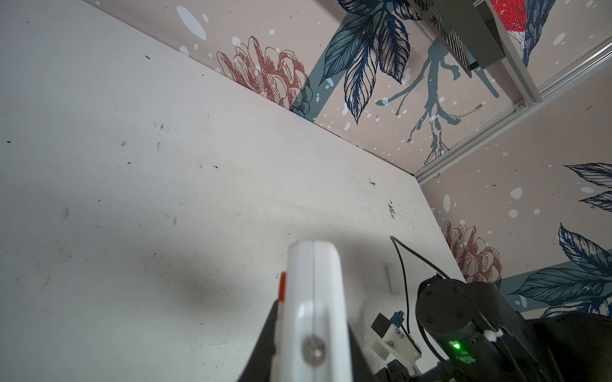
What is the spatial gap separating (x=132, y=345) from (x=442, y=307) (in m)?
0.293

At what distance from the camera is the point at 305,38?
506mm

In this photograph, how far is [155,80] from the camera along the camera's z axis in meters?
0.378

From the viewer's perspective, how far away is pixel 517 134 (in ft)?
2.311

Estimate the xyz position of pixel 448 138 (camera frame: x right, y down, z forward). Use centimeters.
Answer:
(53.9, -16.9, 80.5)

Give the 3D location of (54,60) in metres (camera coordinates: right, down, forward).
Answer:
(-0.345, -0.162, 0.296)

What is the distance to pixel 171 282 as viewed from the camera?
24.4cm

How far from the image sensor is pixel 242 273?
0.964ft

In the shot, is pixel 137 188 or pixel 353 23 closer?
pixel 137 188

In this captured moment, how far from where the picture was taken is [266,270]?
1.038 ft

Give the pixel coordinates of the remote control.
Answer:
(312,298)

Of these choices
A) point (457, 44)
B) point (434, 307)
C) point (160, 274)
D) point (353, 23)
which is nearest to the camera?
point (434, 307)

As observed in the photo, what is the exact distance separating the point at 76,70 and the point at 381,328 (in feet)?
1.823

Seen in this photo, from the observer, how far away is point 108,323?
200 mm

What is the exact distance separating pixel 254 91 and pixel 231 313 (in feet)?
1.638

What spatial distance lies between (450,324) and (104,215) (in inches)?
14.31

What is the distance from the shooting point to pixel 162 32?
45.6 centimetres

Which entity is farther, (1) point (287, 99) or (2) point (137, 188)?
(1) point (287, 99)
